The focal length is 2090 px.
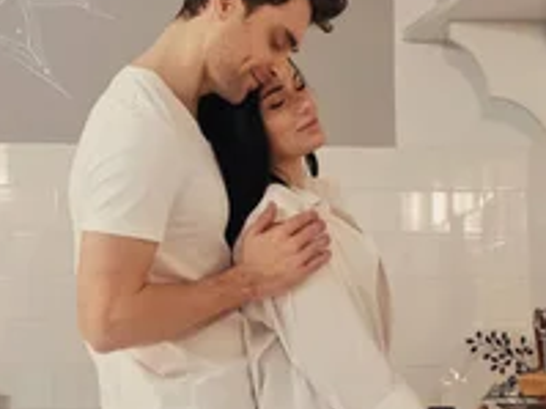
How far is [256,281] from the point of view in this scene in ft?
8.88

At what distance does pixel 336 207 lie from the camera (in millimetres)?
2881

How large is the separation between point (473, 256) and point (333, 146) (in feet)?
1.34

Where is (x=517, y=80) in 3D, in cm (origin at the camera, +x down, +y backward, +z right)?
(-27, -468, 54)

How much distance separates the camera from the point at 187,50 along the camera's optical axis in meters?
2.83

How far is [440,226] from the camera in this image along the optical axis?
191 inches

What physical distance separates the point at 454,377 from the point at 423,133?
1.84ft

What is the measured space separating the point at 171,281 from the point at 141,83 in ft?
0.87

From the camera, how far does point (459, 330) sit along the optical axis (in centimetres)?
484

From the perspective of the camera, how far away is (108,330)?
2663 millimetres

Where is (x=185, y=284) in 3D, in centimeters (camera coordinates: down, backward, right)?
(10, -274, -11)

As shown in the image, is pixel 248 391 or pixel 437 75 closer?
pixel 248 391

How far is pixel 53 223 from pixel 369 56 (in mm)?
826

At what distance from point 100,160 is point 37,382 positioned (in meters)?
2.05

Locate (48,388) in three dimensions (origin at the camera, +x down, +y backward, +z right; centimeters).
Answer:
(41, -468, -50)

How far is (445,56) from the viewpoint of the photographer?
191 inches

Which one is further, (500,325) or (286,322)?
(500,325)

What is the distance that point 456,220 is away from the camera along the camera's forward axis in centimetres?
486

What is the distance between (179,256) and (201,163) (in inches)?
5.1

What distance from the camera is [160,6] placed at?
15.8 ft
